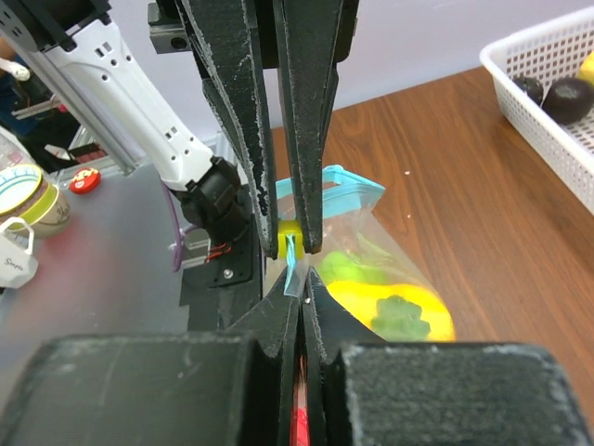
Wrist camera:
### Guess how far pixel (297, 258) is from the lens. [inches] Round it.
It's roughly 5 inches from the lens.

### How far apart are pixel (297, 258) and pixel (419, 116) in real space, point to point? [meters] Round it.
Just about 0.61 meters.

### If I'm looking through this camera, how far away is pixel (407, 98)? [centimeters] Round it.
That's 69 centimeters.

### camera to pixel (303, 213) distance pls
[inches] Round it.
It's roughly 4 inches from the lens.

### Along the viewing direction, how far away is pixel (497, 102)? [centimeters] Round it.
It's roughly 62 centimeters from the lens.

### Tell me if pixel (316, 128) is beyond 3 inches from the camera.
yep

